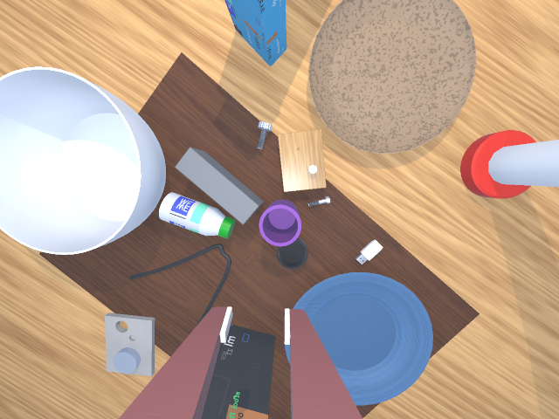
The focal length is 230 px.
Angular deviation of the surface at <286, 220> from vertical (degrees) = 90
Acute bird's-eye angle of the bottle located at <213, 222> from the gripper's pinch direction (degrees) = 19
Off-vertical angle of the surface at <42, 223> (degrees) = 9
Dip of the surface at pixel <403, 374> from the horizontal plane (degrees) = 20
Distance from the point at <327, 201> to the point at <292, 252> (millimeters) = 94
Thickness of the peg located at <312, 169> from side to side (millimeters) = 11
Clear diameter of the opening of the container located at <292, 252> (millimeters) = 40
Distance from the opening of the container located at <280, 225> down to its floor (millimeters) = 71
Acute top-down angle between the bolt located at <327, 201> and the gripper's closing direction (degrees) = 16
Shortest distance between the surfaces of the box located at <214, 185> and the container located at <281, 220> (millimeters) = 10
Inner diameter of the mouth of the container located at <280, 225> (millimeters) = 42
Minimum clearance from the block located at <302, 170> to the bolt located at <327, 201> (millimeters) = 14
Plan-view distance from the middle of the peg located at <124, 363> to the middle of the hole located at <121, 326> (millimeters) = 57
